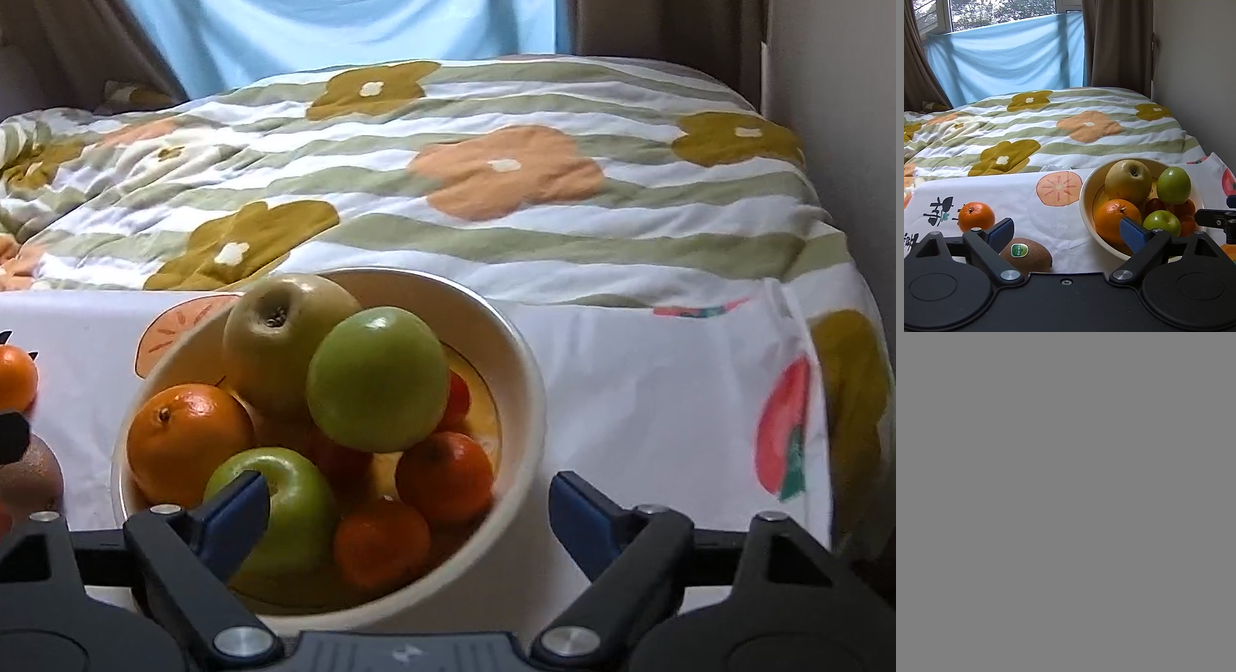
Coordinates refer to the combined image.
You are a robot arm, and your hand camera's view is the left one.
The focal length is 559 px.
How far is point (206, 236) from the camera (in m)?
0.809
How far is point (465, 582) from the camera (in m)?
0.205
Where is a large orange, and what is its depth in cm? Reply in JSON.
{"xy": [189, 442], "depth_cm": 21.3}
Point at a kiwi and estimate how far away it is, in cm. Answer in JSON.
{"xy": [27, 476], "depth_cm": 24.2}
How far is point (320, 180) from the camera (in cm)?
82.2
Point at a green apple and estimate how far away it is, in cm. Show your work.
Location: (378, 379)
Edges: (377, 307), (377, 453)
Size in the image = 453 - 307 = 146 px
Actual size ≈ 5.3 cm
Distance = focal length · actual size / size in the image = 559 · 5.3 / 146 = 20.3 cm
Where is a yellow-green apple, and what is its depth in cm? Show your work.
Location: (278, 337)
Edges: (247, 399), (313, 275)
Size in the image = √((313 - 247)² + (399 - 275)²) = 140 px
Actual size ≈ 6.4 cm
Distance = focal length · actual size / size in the image = 559 · 6.4 / 140 = 25.6 cm
